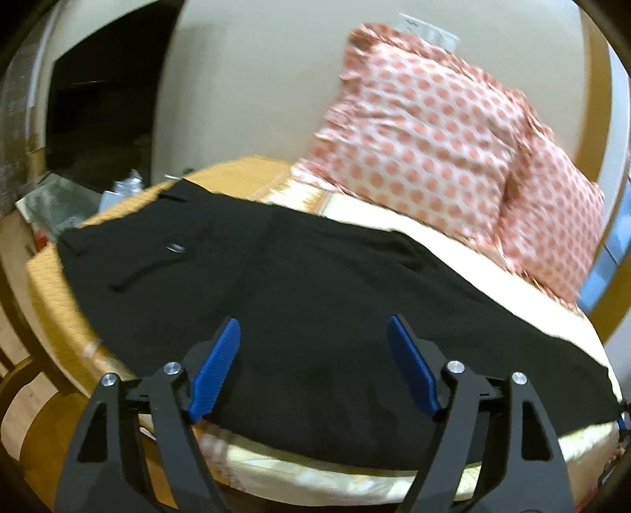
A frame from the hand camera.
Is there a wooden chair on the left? Yes, there is.
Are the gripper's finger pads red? No, they're blue.
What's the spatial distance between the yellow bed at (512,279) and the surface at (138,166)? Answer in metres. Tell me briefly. About 0.994 m, straight-line.
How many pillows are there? Two pillows
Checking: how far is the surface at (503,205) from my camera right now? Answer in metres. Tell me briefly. The depth is 0.496 m.
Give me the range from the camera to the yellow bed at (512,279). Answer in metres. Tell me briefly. I'd say 0.389 m.
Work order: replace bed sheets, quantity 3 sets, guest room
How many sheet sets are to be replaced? The work order calls for 3 sets.
